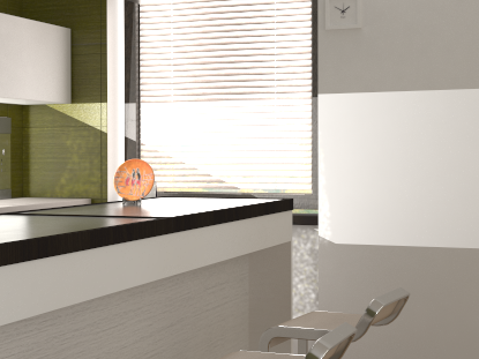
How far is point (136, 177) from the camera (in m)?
4.301
